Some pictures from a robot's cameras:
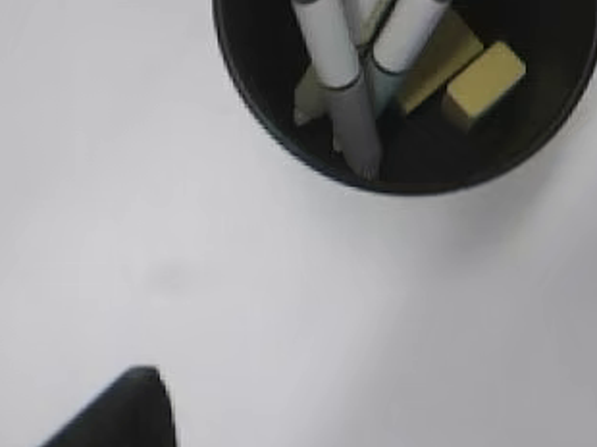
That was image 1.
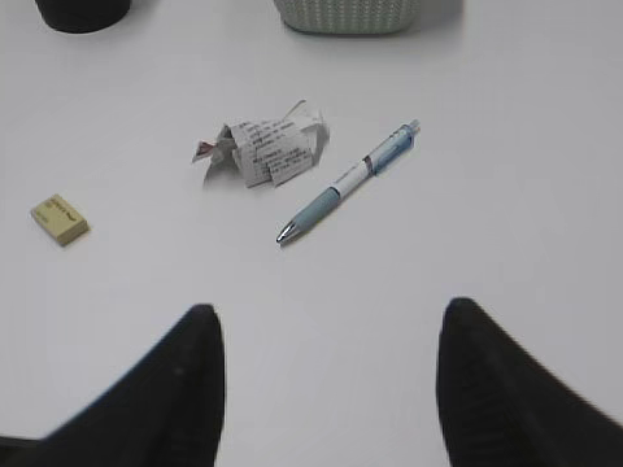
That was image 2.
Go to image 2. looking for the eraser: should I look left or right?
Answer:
left
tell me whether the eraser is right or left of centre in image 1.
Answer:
right
